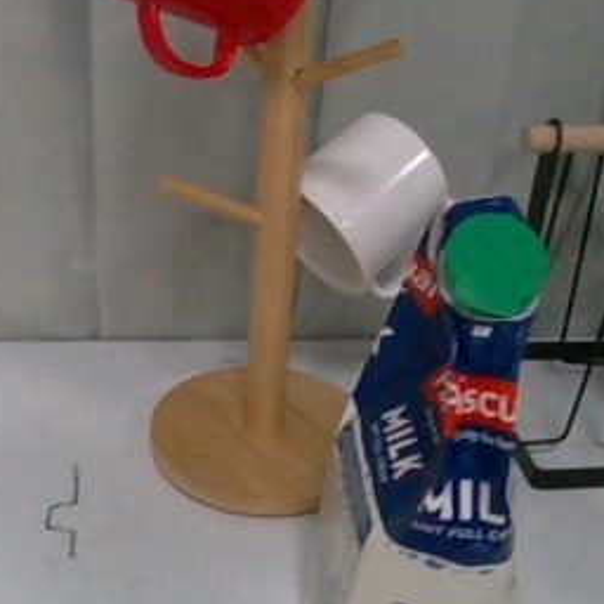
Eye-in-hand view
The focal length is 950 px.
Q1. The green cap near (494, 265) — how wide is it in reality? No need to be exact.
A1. about 0.03 meters

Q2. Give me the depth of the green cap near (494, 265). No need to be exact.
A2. about 0.27 meters

